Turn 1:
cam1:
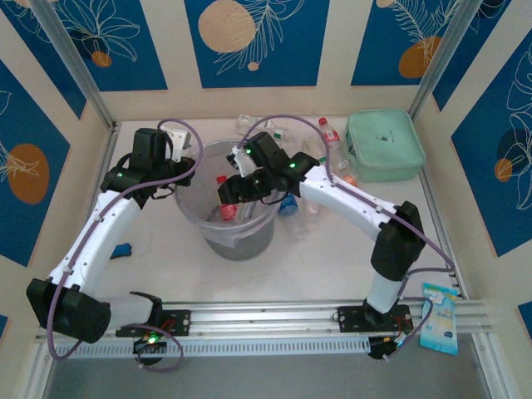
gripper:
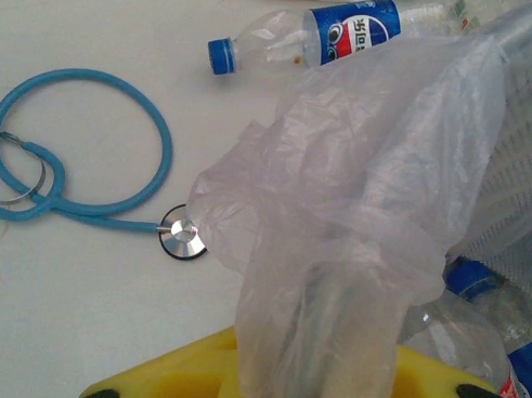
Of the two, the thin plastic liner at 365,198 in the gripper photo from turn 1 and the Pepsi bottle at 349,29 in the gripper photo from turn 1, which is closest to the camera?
The thin plastic liner.
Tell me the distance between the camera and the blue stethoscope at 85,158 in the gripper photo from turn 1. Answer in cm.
37.2 centimetres.
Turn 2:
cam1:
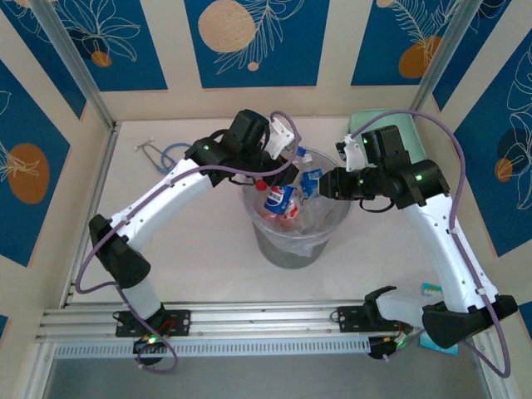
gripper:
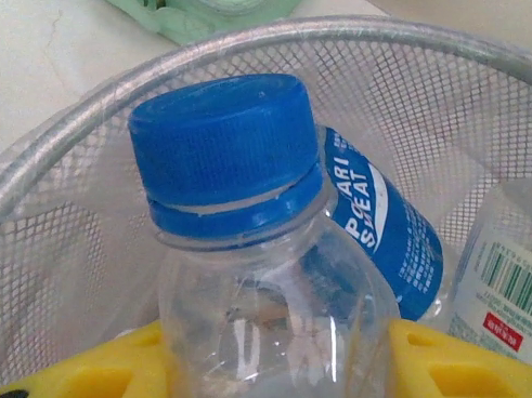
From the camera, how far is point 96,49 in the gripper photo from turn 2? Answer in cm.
44.4 centimetres.
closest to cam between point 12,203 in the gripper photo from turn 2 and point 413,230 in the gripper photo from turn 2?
Point 12,203 in the gripper photo from turn 2.
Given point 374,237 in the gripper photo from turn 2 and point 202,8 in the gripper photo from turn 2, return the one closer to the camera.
Point 374,237 in the gripper photo from turn 2.
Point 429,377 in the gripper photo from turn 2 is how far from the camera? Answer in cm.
6.4 centimetres.
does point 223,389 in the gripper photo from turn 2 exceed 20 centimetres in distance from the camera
No.
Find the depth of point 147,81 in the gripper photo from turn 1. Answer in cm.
40.1 centimetres.
